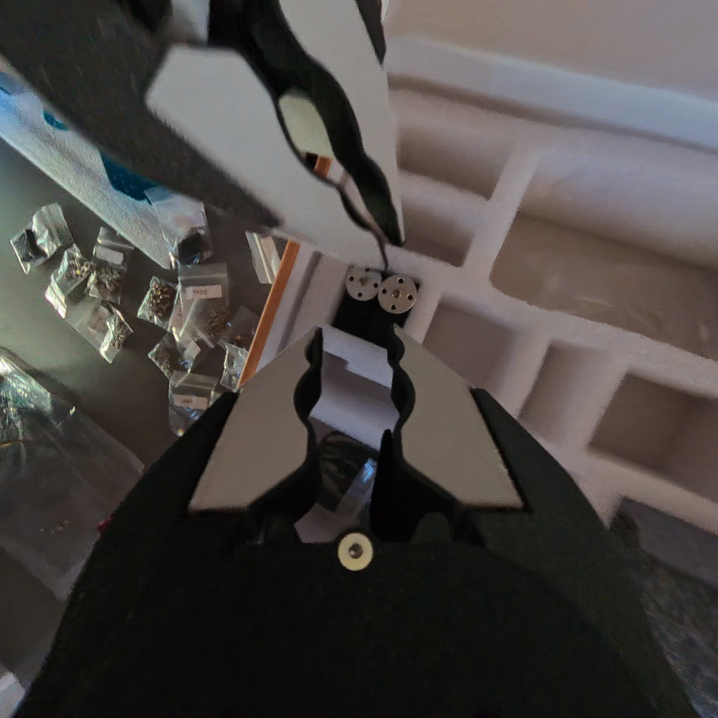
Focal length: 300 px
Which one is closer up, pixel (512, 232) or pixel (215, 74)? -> It looks like pixel (215, 74) is nearer.
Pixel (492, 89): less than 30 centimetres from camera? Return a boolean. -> true
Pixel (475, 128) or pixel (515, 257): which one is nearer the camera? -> Pixel (475, 128), it seems.
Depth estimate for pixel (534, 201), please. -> Estimated at 17.8 centimetres.
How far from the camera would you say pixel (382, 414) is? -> Close to 16.7 centimetres.
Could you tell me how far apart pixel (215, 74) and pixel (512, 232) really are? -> 18.0 centimetres
